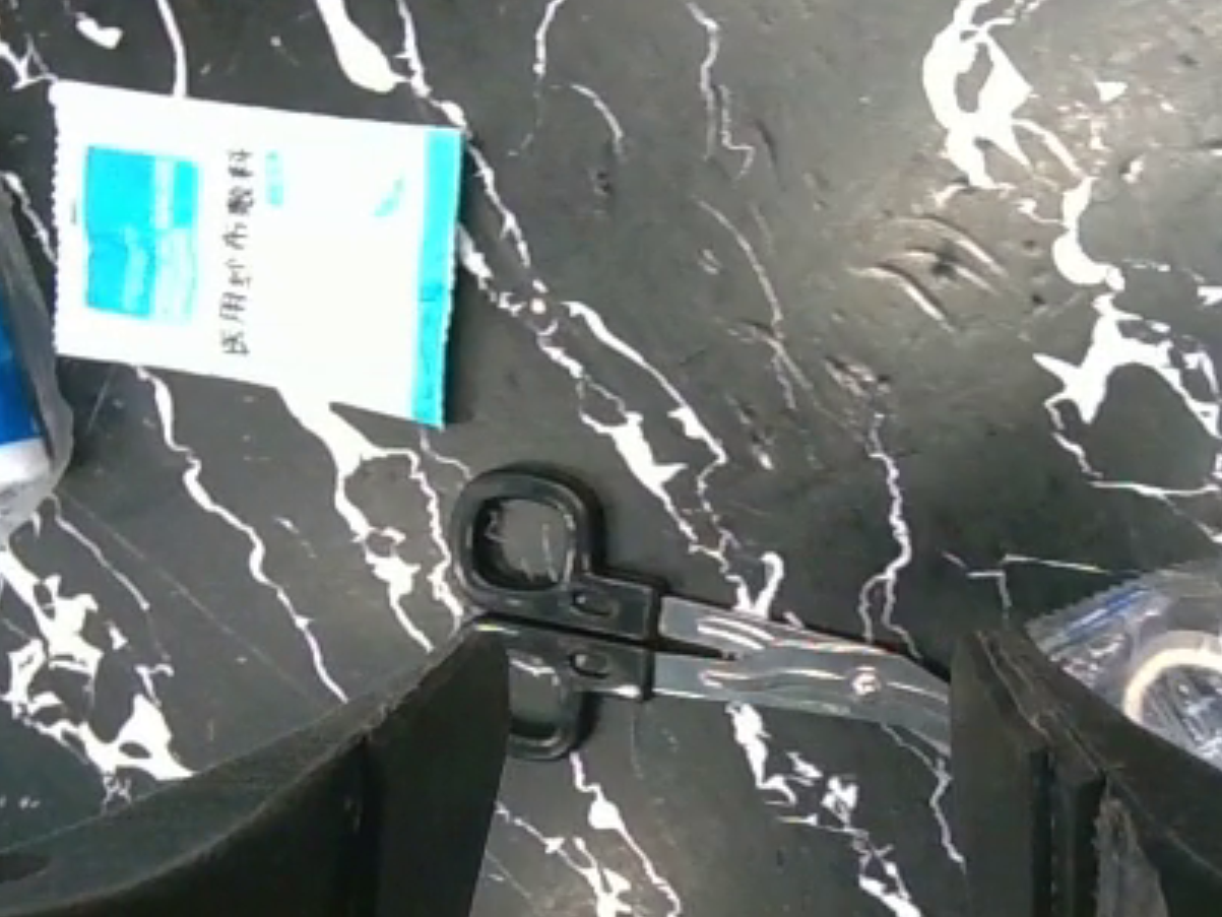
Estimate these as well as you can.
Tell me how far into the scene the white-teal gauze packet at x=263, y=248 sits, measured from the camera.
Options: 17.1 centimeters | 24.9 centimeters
24.9 centimeters
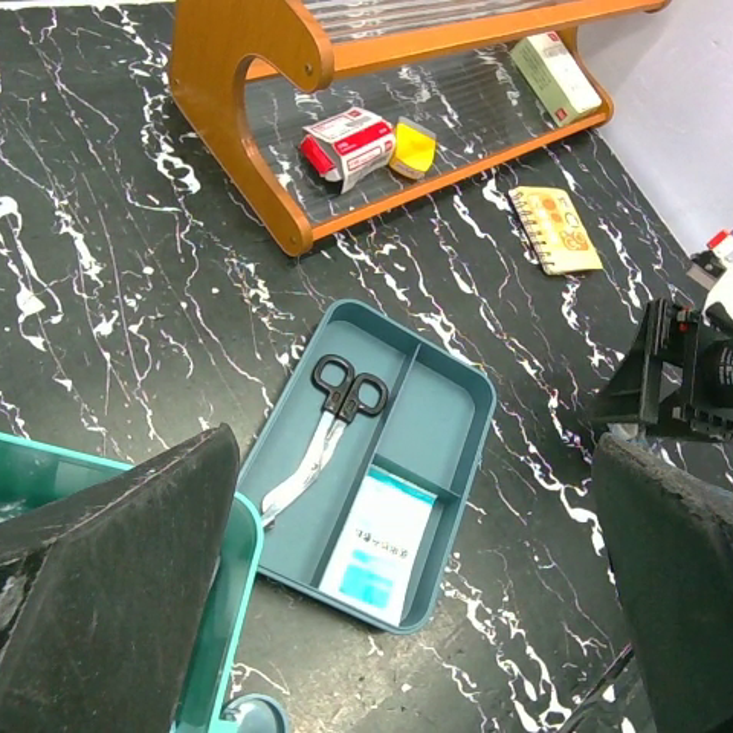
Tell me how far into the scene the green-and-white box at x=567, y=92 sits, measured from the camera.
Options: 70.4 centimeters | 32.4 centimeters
70.4 centimeters
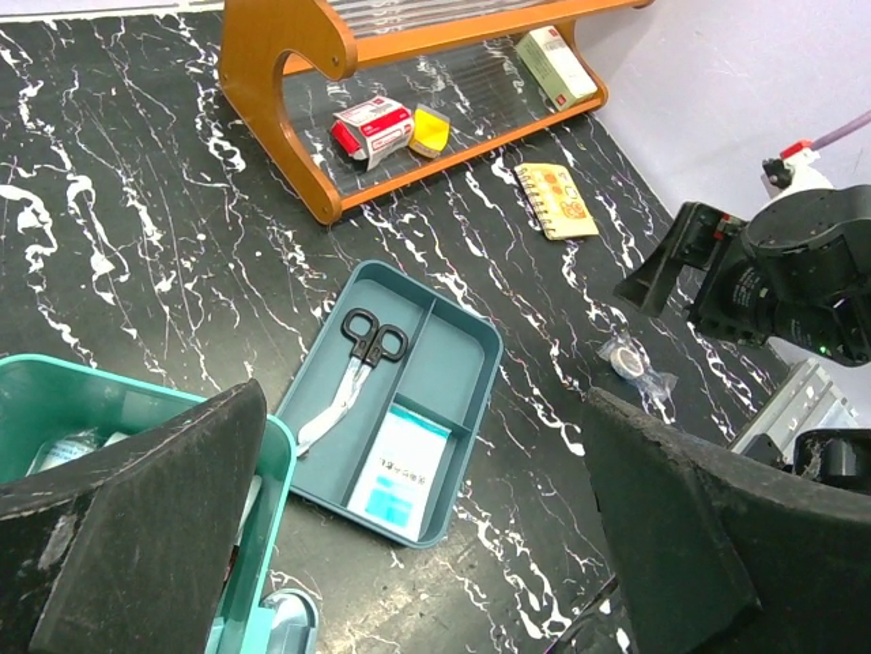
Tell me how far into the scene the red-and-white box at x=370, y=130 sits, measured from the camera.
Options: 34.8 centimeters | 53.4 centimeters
53.4 centimeters
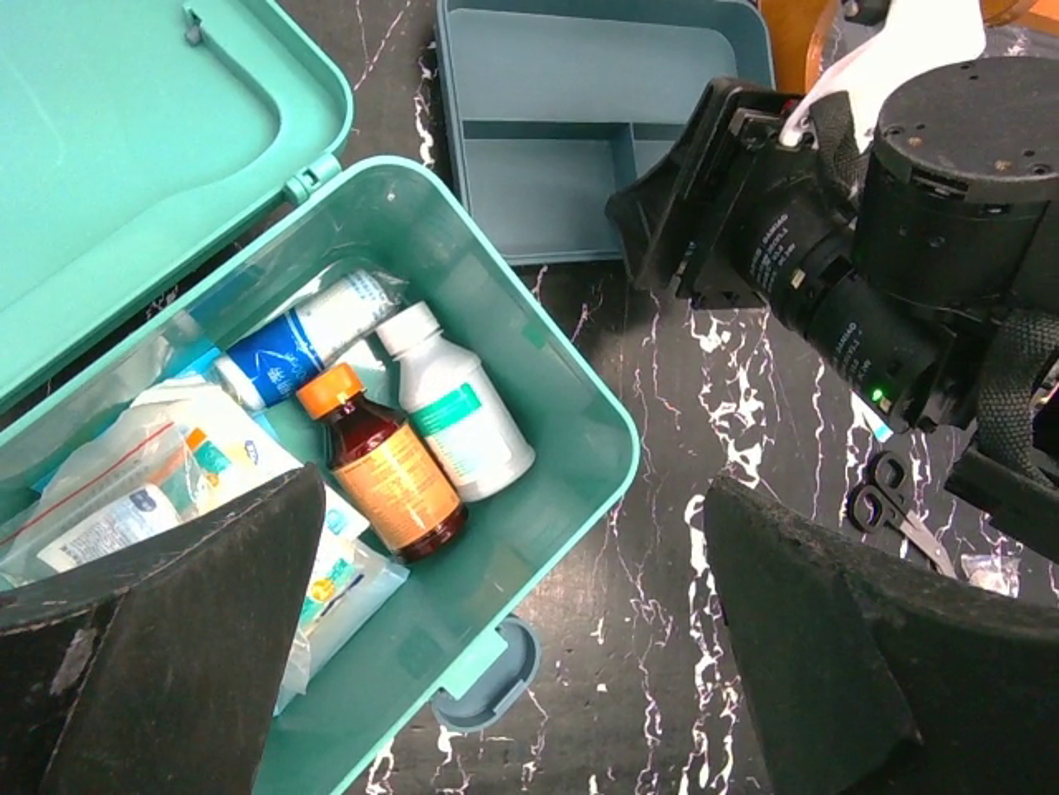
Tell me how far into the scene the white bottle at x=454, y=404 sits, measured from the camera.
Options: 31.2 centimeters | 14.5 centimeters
31.2 centimeters
